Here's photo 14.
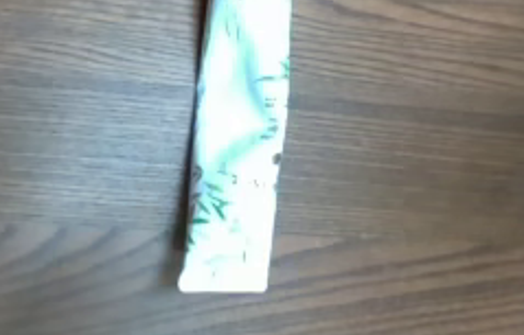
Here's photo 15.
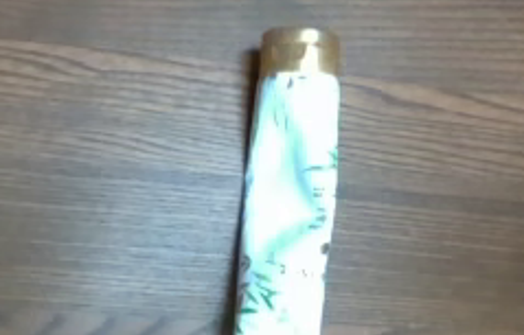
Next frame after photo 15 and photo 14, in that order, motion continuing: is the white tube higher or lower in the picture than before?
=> Higher.
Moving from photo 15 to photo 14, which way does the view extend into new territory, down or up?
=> Down.
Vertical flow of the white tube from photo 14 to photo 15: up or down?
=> Down.
